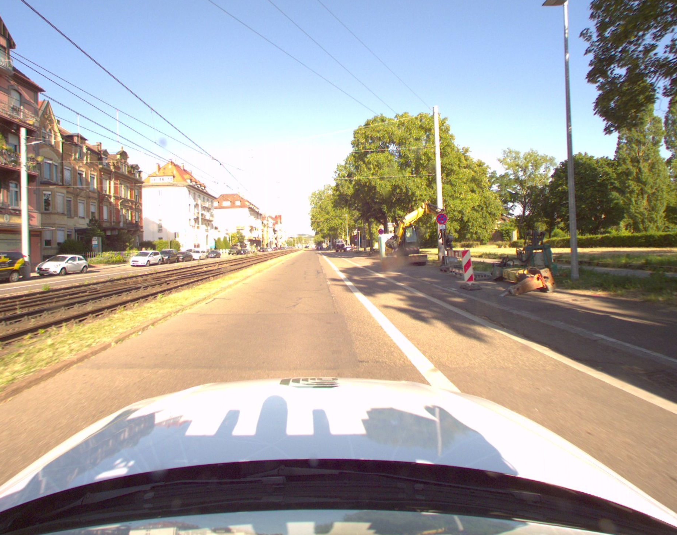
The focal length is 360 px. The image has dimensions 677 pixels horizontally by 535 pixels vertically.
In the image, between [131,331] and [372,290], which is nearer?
[131,331]

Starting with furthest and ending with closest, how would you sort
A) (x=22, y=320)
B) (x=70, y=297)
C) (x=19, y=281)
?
1. (x=19, y=281)
2. (x=70, y=297)
3. (x=22, y=320)

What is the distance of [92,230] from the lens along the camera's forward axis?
35894 mm

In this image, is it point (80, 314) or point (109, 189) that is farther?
point (109, 189)

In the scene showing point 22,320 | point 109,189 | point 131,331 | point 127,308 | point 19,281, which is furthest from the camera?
point 109,189

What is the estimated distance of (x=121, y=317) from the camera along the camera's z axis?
24.2ft

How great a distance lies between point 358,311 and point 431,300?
3.07m

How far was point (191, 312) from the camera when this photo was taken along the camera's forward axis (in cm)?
824

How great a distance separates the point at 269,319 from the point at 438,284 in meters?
8.10

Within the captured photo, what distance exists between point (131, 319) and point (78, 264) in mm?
24408

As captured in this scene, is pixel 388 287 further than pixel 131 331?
Yes

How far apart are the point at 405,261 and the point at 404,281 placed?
715 centimetres

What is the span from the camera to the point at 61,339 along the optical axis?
5489mm

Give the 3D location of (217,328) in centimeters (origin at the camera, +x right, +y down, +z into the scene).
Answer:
(-228, 113, 656)

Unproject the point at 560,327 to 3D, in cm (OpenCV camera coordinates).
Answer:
(390, 102, 682)

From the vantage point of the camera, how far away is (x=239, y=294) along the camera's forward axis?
11.5 metres

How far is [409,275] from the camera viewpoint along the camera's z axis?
1778 cm

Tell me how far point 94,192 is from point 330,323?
49182mm

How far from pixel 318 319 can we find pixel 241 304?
2.98m

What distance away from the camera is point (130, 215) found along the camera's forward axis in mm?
51739

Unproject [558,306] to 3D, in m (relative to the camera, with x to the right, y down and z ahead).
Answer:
(4.92, 0.83, 8.63)

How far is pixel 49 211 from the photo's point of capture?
38806 millimetres

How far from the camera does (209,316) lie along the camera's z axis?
7832 mm
